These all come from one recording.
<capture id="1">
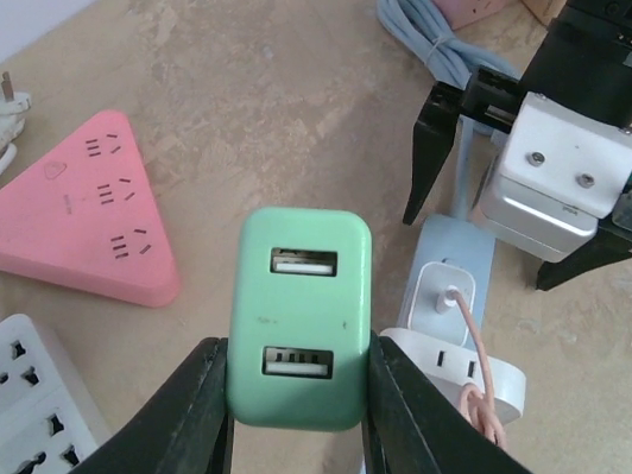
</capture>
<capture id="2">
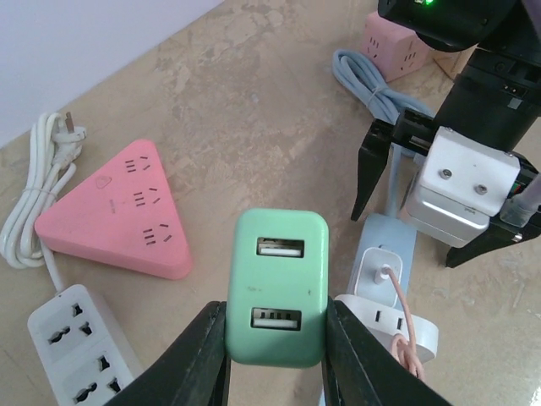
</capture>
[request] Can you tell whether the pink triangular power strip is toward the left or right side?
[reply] left
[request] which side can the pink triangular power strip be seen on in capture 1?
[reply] left
